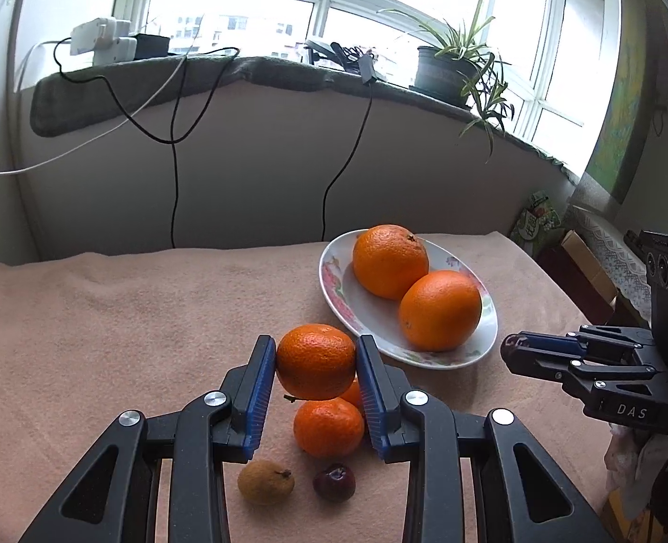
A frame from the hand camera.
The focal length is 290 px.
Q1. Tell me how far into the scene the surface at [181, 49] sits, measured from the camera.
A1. Its depth is about 729 mm.

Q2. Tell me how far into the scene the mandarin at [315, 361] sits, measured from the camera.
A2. Its depth is about 109 mm.

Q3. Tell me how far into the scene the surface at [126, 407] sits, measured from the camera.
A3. Its depth is about 137 mm.

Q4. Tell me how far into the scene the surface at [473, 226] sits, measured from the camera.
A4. Its depth is about 698 mm.

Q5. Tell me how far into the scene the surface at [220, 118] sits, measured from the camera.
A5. Its depth is about 312 mm.

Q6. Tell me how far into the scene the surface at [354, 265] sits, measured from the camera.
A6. Its depth is about 265 mm.

